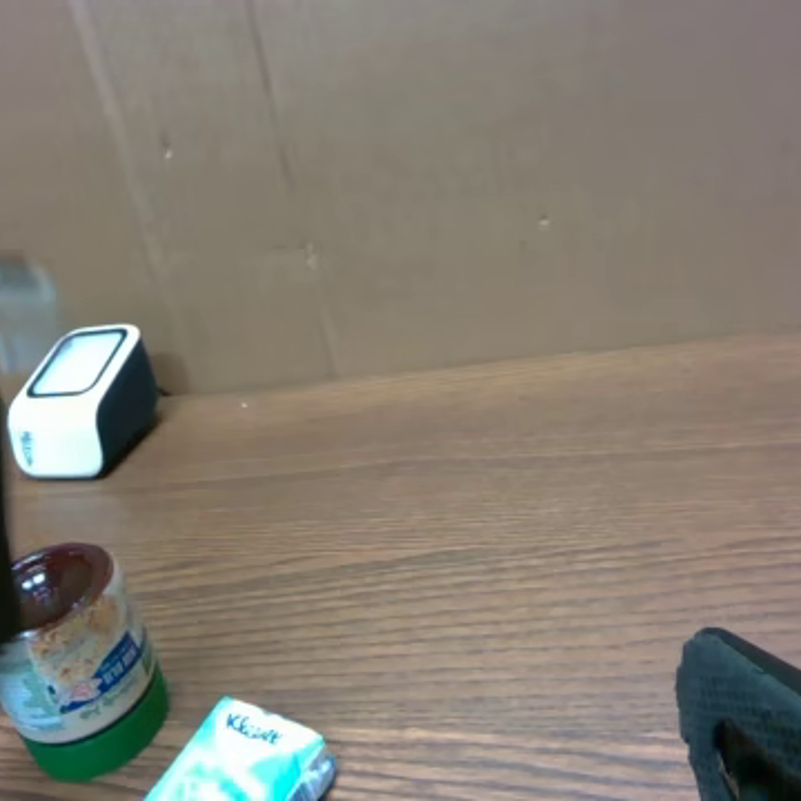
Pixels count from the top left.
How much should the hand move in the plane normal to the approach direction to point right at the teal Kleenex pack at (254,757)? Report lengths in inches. 1.2 in left, 6.7 in down
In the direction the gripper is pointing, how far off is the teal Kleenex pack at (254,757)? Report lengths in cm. 12.3 cm
